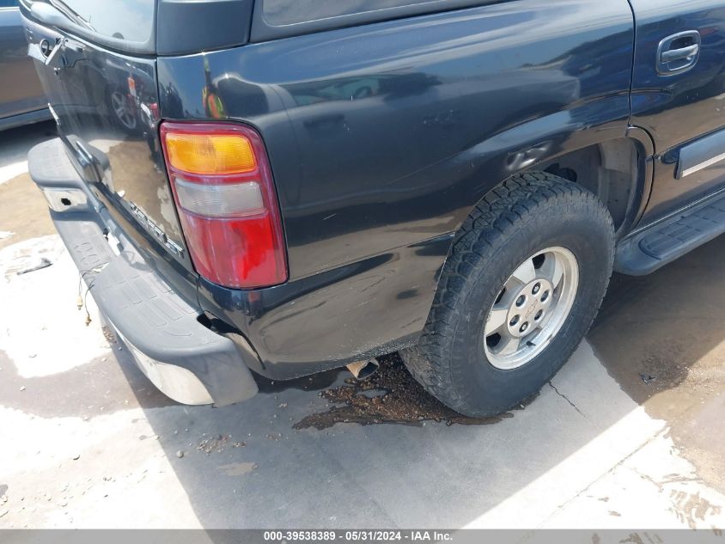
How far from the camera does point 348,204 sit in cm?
156

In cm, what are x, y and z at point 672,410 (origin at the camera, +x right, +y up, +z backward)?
(123, -55, -233)

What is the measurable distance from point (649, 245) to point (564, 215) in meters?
0.74

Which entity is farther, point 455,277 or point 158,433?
point 158,433

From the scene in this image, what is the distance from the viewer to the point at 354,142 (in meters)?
1.50

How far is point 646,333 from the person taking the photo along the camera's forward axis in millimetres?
2722

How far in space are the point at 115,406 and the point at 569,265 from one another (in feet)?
6.35

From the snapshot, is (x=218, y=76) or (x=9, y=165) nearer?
(x=218, y=76)

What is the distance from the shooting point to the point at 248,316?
5.16ft

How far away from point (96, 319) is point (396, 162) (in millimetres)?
2067

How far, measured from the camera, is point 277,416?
2.40m

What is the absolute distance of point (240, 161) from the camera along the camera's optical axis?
4.63ft

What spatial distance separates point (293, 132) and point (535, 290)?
118 centimetres

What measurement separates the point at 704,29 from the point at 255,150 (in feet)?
5.55

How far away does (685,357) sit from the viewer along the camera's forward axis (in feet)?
8.47

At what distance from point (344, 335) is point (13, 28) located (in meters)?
4.39

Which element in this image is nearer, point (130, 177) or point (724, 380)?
point (130, 177)

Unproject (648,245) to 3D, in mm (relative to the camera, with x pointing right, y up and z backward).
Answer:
(1232, 114, -2526)

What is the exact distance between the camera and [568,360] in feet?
8.27

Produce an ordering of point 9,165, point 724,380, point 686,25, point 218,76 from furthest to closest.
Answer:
point 9,165 > point 724,380 > point 686,25 > point 218,76

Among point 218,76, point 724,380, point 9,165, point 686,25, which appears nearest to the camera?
point 218,76

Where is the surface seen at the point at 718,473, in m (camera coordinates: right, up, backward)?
(1.26, -0.71, -2.08)

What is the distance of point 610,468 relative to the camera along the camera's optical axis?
2114 millimetres
